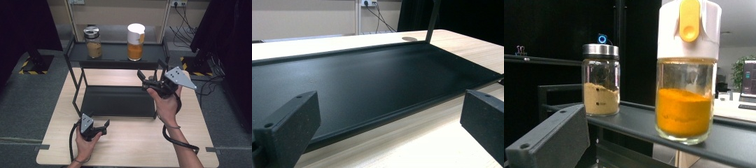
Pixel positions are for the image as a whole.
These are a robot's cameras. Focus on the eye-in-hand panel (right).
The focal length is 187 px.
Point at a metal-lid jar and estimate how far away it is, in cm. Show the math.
Position in the image: (600, 80)
Edges: (582, 79), (619, 79)
Span in pixels = 619 - 582 = 37 px
Real span ~ 5.2 cm
Depth = focal length * real span / span in pixels = 187 * 5.2 / 37 = 26.3 cm
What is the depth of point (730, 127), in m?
0.229
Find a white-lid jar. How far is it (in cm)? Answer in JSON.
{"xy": [684, 76], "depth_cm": 15.5}
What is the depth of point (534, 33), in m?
1.035
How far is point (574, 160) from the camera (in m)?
0.085
